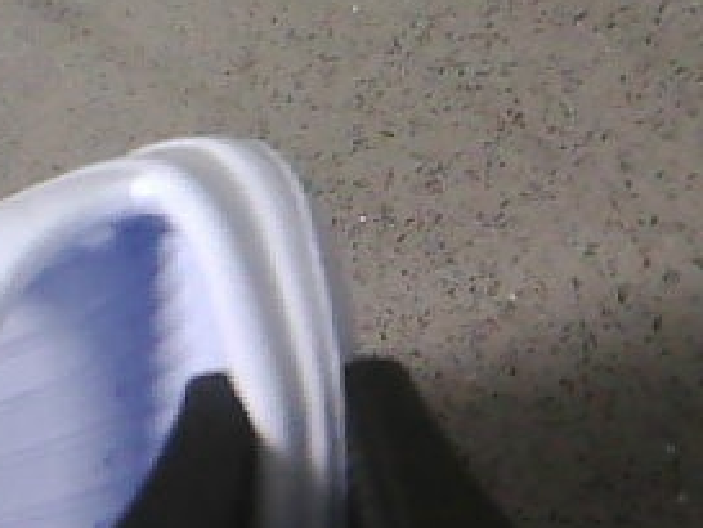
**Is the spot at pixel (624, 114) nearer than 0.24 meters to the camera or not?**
No

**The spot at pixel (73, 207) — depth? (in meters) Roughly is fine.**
0.14 meters

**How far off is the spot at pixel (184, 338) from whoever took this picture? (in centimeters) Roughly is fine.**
15 centimeters

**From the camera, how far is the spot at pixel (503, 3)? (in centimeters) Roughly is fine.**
42 centimeters

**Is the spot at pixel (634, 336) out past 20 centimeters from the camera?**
Yes

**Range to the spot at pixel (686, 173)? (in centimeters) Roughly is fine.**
34 centimeters

